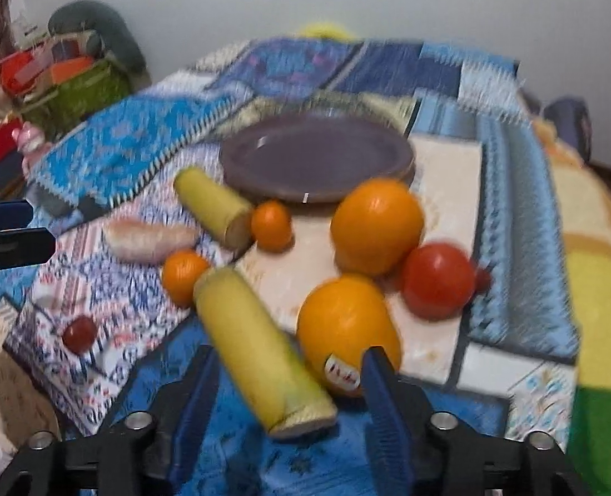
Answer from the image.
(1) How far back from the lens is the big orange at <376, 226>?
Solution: about 20.5cm
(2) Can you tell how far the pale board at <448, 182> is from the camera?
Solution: about 30.6cm
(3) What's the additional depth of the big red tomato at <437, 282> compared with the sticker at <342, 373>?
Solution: about 4.6cm
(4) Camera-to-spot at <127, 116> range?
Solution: about 43.7cm
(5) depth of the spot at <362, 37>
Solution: about 120.5cm
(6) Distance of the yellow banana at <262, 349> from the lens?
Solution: about 16.6cm
